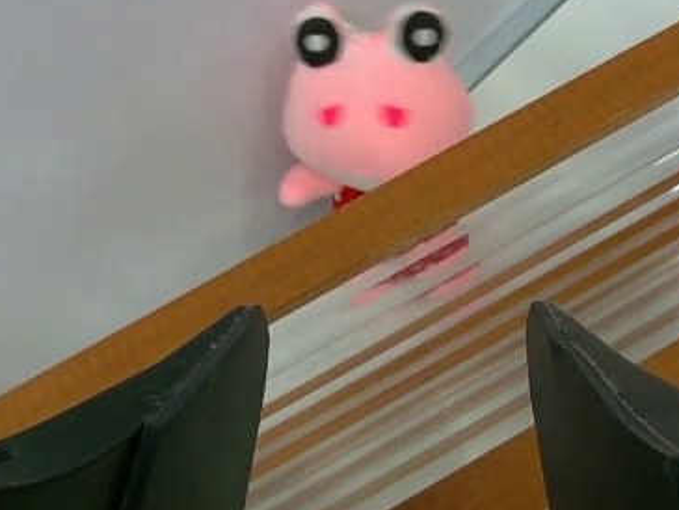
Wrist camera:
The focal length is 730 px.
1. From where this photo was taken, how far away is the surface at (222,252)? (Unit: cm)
The surface at (222,252) sits about 53.4 centimeters away.
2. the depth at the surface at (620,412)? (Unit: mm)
87 millimeters.
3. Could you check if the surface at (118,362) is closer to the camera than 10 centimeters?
no
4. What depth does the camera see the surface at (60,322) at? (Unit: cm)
Roughly 46.6 centimeters.
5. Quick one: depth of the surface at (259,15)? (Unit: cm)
Roughly 41.4 centimeters.
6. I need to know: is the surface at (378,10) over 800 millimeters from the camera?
no
